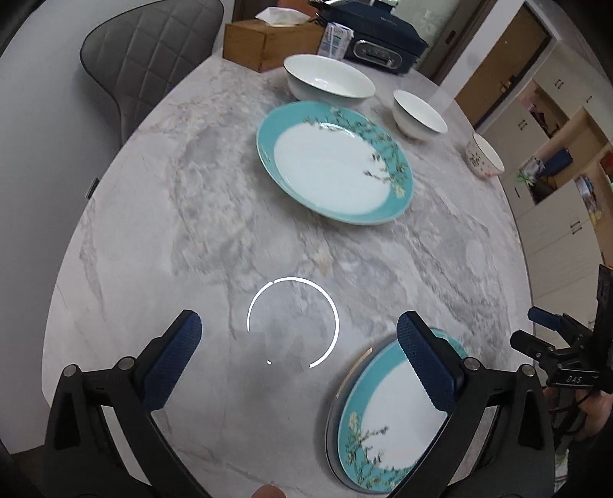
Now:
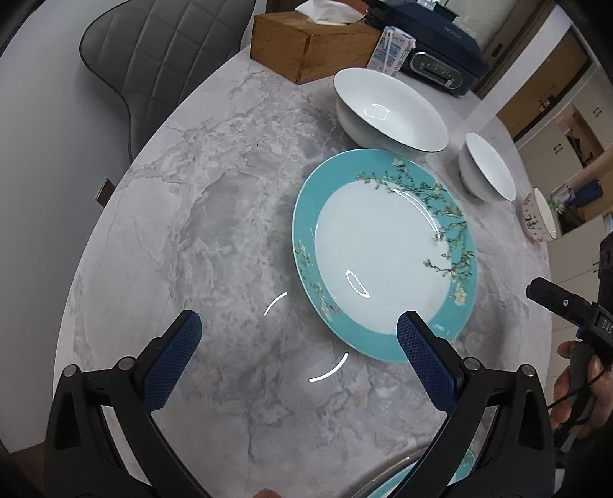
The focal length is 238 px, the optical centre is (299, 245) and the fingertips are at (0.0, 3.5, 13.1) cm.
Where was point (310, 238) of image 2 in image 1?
[270, 150]
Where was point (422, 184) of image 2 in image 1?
[356, 123]
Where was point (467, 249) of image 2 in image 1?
[400, 162]
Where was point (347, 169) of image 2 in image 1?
[294, 115]
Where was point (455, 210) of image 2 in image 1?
[386, 137]
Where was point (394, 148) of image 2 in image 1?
[329, 99]
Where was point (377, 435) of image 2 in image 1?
[351, 310]
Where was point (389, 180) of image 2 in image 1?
[330, 122]
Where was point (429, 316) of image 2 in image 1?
[375, 207]
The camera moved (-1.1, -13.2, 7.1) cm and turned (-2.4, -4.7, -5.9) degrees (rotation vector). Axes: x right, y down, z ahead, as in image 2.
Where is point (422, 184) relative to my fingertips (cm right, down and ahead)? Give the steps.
Same point in image 1: (356, 123)
Lens distortion: too large to triangulate
Depth by eye ≈ 26.9 cm
Right of the camera ≈ 15.8 cm
Down from the camera ≈ -7.9 cm
From the fingertips = (right, down, depth) − fingertips = (15.8, -7.9, 26.9) − (0.0, 3.5, 13.1) = (15.8, -11.4, 13.8) cm
Would closing now pinch that exact spot? no
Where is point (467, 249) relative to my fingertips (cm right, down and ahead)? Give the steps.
Same point in image 1: (400, 162)
Lens distortion: too large to triangulate
Depth by eye ≈ 24.5 cm
Right of the camera ≈ 21.1 cm
Down from the camera ≈ 0.5 cm
From the fingertips = (right, down, depth) − fingertips = (21.1, 0.5, 24.5) − (0.0, 3.5, 13.1) = (21.1, -3.0, 11.4) cm
Would closing now pinch that exact spot? no
